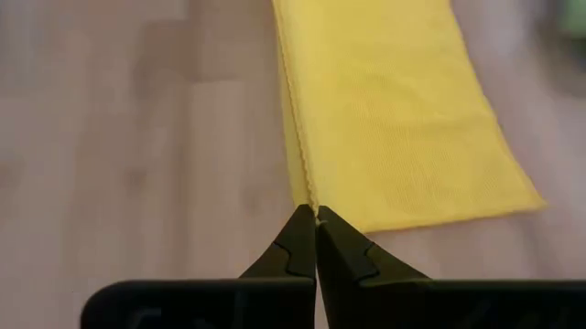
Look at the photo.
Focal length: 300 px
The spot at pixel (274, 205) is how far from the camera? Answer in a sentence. The distance from the camera to the spot at pixel (274, 205) is 231 mm.
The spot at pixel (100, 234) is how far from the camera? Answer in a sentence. The distance from the camera to the spot at pixel (100, 234) is 220 mm.
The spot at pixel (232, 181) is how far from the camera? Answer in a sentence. The distance from the camera to the spot at pixel (232, 181) is 236 mm.
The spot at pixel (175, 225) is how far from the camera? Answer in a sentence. The distance from the camera to the spot at pixel (175, 225) is 224 mm.
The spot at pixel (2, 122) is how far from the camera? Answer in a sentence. The distance from the camera to the spot at pixel (2, 122) is 245 mm.
